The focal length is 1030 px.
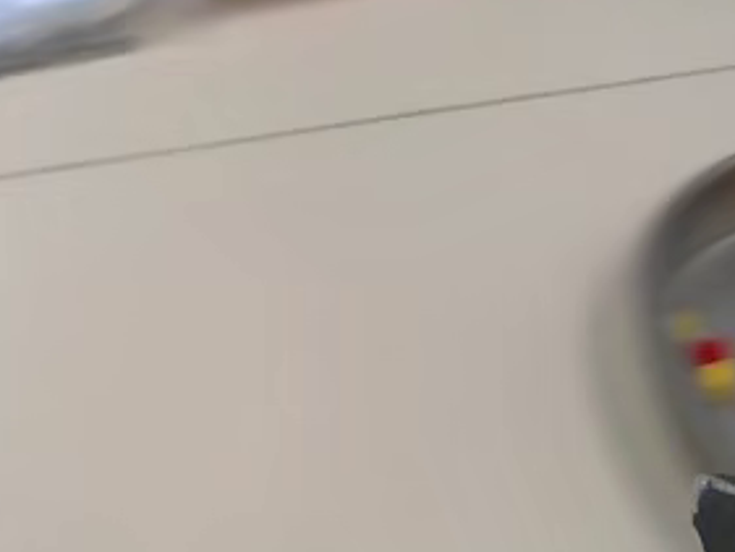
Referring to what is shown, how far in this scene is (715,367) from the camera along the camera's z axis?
0.786ft

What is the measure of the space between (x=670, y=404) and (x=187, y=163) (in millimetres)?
198

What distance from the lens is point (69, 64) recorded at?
1.445 feet

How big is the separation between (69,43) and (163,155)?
0.106 meters

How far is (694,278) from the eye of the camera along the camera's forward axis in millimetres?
273

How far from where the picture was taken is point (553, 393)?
251mm

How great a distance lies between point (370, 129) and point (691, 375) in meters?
0.166

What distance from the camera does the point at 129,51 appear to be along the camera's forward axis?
445mm

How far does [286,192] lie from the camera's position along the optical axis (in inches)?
13.45

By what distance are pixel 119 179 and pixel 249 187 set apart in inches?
1.95

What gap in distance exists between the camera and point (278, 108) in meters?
0.391

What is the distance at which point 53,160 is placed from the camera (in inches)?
14.80

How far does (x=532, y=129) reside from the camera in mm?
358

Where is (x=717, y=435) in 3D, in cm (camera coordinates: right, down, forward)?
(7.5, 3.4, 22.6)

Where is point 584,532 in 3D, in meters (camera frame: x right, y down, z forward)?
(0.045, 0.054, 0.216)

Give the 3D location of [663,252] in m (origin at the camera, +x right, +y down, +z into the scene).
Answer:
(0.073, -0.005, 0.266)
